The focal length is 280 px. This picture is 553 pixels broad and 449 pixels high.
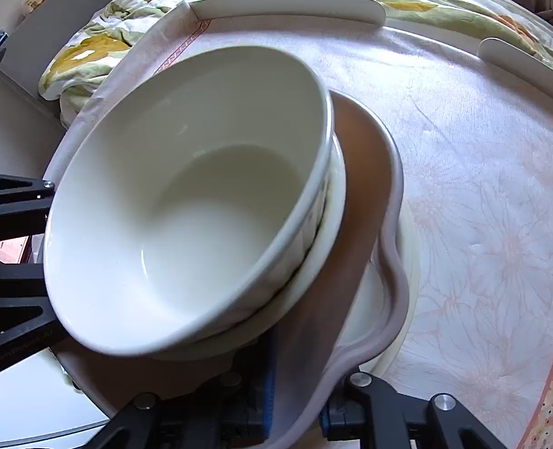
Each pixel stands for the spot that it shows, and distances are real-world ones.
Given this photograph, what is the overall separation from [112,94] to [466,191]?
0.372 metres

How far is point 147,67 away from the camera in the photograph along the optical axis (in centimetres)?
29.5

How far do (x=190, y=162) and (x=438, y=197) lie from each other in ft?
0.507

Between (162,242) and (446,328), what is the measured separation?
16.4 cm

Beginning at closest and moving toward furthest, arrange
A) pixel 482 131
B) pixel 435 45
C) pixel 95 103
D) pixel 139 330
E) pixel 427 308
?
pixel 139 330 < pixel 427 308 < pixel 482 131 < pixel 435 45 < pixel 95 103

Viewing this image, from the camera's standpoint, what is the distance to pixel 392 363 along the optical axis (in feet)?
0.439

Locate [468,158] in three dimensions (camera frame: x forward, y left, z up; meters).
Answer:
(0.168, -0.141, 0.054)

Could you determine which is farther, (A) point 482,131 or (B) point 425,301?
(A) point 482,131

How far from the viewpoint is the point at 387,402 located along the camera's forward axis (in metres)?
0.060

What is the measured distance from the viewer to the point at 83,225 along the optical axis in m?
0.104

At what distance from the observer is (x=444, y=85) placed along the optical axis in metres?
0.194

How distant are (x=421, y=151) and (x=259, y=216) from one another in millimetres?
139

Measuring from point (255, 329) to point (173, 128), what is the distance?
0.343ft

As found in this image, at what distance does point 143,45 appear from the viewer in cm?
27.2

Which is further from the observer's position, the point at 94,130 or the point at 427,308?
the point at 427,308

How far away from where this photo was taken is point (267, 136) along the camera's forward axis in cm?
11.8

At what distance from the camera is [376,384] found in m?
0.069

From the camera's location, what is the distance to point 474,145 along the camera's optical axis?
170 millimetres

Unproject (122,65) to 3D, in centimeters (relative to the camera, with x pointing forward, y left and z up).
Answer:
(26.1, 18.9, 20.0)

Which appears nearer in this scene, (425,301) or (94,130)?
(94,130)

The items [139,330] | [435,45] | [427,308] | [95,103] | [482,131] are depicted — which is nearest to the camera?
[139,330]

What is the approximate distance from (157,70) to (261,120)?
10.99 inches

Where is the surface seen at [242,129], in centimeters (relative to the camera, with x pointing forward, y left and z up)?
(12.4, 1.6, 4.4)
